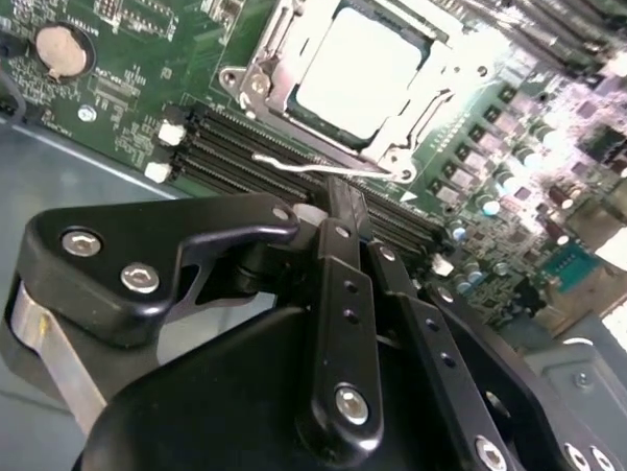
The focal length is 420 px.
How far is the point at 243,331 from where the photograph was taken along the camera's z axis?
0.08 m

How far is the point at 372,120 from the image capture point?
0.18m

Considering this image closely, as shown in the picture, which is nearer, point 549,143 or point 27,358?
point 27,358

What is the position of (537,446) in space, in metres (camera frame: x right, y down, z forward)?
(0.044, 0.041, 0.081)

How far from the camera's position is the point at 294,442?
0.200 ft

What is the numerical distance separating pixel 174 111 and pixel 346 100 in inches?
2.86

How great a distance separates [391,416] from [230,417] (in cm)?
2.9

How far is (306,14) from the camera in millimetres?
160

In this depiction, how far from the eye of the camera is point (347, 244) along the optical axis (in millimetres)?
114

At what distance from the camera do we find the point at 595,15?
0.16 meters

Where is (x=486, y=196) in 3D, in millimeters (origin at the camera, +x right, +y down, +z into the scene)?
(87, -20, 210)

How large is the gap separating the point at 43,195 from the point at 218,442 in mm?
150

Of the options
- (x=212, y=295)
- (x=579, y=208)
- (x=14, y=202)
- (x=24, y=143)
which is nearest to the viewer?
(x=212, y=295)

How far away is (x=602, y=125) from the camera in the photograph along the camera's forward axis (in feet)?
0.63

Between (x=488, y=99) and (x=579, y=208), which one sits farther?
(x=579, y=208)

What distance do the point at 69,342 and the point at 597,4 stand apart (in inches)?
8.24

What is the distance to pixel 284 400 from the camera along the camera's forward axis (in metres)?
0.07
